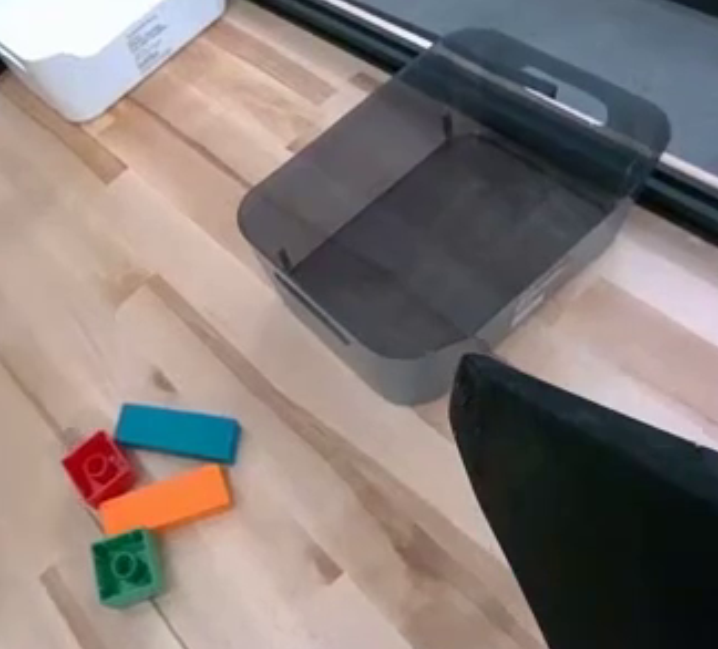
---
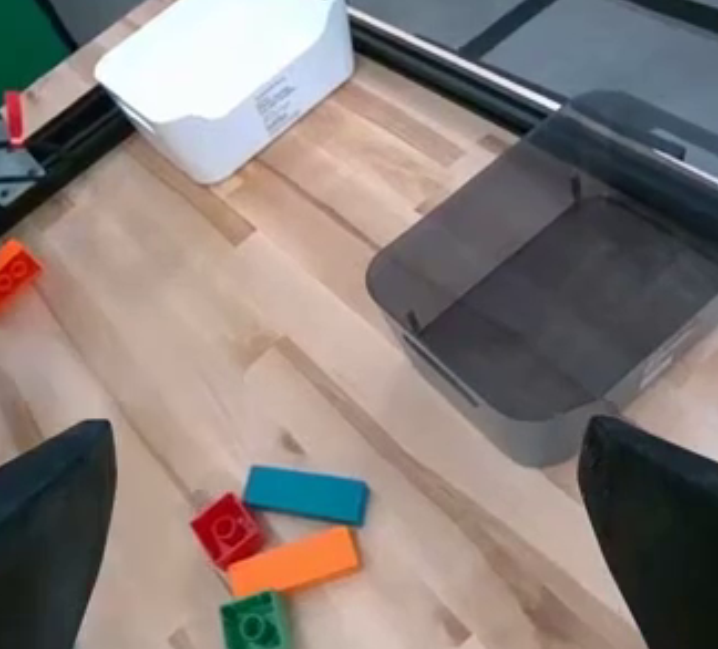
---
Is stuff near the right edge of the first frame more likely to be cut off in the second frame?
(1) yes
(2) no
(1)
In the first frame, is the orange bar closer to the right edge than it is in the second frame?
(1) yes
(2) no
(2)
